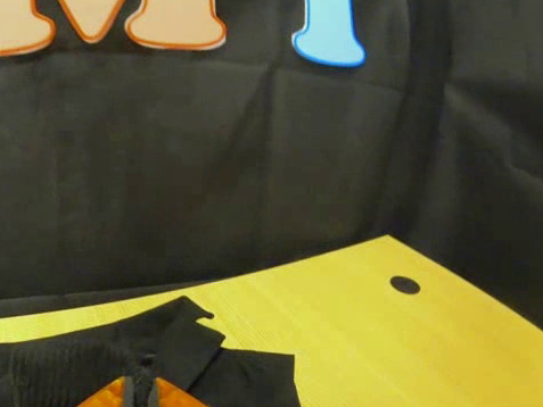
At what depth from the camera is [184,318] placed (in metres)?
0.365

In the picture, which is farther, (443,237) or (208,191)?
(443,237)

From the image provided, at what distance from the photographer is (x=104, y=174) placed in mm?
409

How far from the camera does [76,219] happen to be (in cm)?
41.0

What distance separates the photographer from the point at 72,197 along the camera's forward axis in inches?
15.59

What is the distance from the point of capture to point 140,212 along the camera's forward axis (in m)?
0.457

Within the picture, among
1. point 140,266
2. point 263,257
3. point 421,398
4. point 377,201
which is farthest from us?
point 377,201

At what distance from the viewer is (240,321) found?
414 millimetres

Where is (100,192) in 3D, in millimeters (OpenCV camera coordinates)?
(-212, -17, 416)

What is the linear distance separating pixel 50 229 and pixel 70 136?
14.0 centimetres

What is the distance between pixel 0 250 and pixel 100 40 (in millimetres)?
330

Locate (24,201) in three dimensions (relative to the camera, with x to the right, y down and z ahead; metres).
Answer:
(-0.294, -0.005, 0.361)

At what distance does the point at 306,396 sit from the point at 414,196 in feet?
2.092

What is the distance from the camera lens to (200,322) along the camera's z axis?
0.397 m

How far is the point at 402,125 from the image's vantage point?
701 millimetres

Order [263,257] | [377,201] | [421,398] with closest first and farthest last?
[421,398] < [263,257] < [377,201]

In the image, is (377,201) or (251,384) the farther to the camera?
(377,201)

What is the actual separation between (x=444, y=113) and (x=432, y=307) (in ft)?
1.590

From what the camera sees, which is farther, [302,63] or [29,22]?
[302,63]

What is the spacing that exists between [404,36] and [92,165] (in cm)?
64.3

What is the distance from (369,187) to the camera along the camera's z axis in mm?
708

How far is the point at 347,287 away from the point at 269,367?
9.08 inches

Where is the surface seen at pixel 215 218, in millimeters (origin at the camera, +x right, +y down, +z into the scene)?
(-82, 26, 528)
